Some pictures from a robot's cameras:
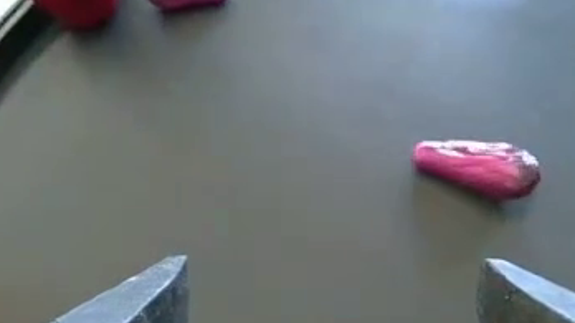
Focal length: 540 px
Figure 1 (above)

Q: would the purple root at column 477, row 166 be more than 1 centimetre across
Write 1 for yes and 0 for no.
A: 1
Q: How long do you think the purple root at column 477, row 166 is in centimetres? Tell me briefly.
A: About 5.7 centimetres.
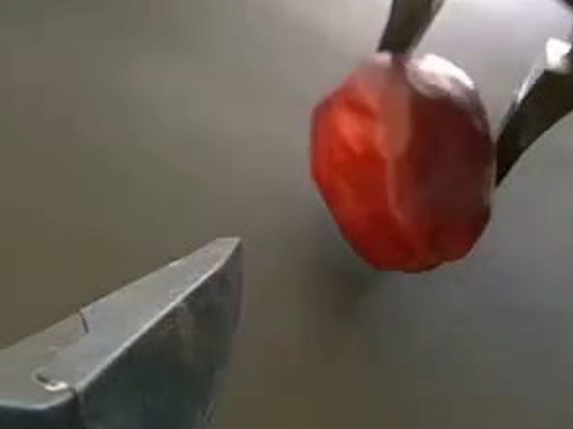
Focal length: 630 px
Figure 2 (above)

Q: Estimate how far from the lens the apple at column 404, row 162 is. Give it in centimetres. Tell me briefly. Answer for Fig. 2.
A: The depth is 20.9 centimetres.
